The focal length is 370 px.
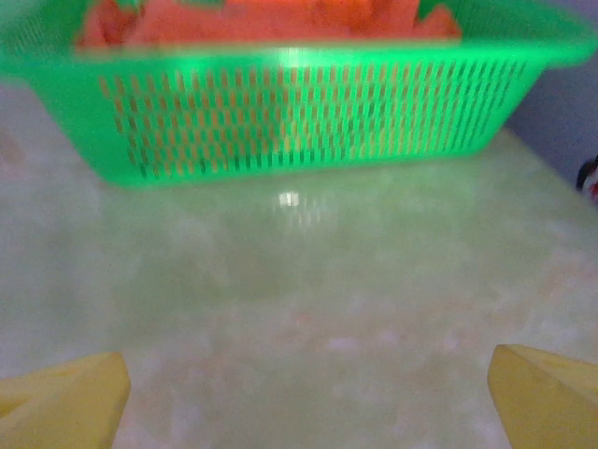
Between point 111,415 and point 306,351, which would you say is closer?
point 111,415

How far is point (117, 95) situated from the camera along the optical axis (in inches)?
6.97

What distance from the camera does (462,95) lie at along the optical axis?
0.746 ft

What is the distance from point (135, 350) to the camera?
6.43 inches

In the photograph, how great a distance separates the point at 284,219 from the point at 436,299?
0.331ft

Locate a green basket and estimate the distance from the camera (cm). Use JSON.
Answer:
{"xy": [299, 112], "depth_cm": 21.2}

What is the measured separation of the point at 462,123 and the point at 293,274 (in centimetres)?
16.2

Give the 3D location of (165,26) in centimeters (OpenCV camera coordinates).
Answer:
(-9.9, -14.5, 26.3)

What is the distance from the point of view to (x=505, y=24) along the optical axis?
28.6cm

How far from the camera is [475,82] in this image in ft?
0.721

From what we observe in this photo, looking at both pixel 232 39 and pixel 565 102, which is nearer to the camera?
pixel 232 39

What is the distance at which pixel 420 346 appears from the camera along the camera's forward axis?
0.172 metres

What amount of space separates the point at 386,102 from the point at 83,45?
0.210 m

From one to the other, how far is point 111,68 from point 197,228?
0.097 m

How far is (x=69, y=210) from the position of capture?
226 mm

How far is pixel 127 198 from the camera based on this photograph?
23.7 centimetres

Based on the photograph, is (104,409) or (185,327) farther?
(185,327)

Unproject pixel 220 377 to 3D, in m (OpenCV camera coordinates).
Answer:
(-0.035, 0.066, 0.157)

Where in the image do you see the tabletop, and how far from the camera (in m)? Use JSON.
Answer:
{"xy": [299, 299], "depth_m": 0.188}
